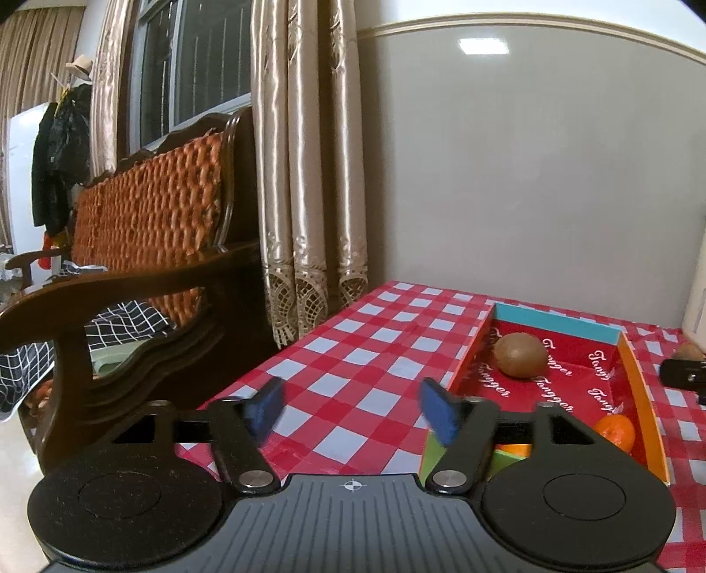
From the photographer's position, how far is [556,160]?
0.453m

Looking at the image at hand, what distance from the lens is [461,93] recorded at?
0.496m

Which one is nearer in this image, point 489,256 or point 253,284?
point 489,256

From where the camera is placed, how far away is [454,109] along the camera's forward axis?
51.4 centimetres

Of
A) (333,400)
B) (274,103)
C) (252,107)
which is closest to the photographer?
(333,400)

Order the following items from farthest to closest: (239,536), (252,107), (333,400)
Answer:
(252,107), (333,400), (239,536)

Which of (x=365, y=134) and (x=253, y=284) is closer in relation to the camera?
(x=365, y=134)

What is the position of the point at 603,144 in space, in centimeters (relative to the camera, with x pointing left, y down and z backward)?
(-42.7, -27.4, -39.4)

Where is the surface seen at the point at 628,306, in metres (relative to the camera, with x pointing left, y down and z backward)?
(-0.503, 0.004, -0.450)

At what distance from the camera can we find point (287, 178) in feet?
1.845

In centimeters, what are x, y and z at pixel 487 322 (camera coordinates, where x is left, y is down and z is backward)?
(-14.1, 2.0, -33.0)

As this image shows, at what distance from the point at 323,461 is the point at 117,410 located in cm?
47.9

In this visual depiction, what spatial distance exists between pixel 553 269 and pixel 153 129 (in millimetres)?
1840

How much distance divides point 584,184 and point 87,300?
32.05 inches

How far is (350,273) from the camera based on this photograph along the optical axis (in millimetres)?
636

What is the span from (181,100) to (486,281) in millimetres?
1328

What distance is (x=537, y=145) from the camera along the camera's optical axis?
0.462m

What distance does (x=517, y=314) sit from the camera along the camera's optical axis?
1.148ft

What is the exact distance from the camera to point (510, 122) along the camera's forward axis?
0.472 m

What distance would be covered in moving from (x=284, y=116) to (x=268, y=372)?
456mm

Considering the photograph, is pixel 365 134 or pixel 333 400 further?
pixel 365 134

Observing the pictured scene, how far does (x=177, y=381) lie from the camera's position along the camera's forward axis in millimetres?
575

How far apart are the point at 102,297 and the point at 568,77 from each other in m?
0.843
